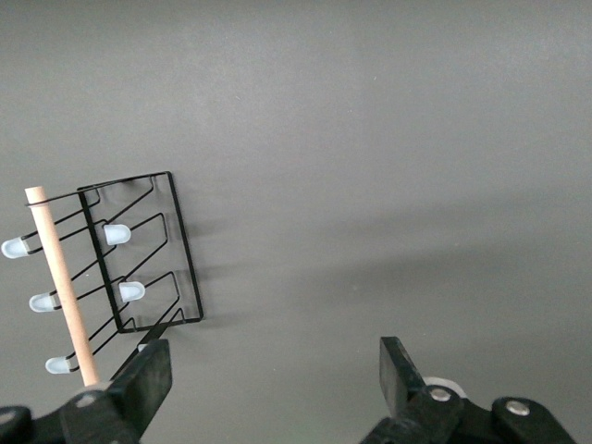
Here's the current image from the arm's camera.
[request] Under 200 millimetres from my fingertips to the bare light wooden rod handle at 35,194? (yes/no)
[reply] No.
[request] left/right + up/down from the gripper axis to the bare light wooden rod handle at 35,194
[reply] 233 millimetres left / 76 millimetres up.
